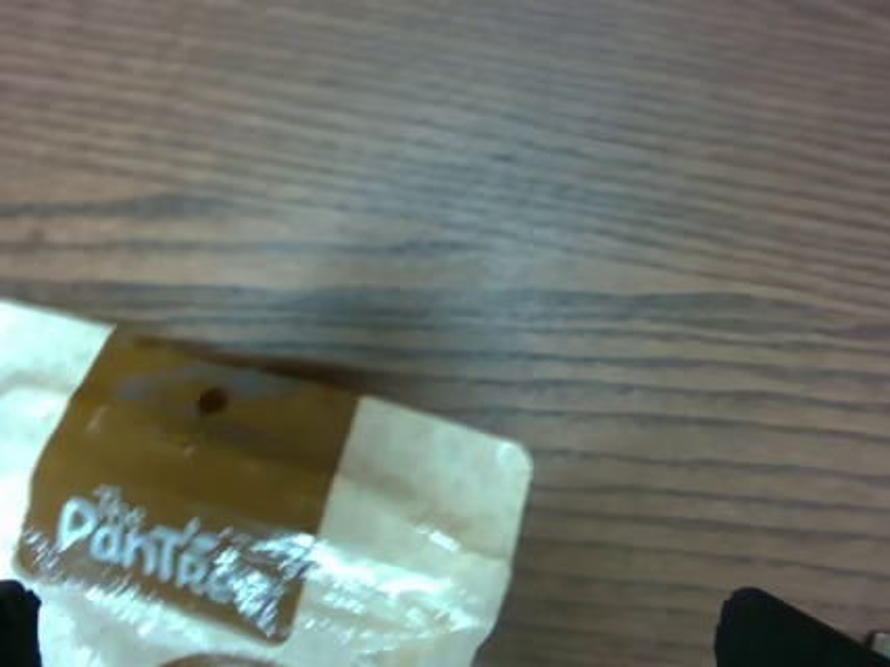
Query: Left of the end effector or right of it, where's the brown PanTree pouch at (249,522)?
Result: left
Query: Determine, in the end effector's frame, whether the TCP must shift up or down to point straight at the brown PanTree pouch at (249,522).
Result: down
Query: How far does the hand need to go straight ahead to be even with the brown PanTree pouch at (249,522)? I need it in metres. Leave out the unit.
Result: 0.056
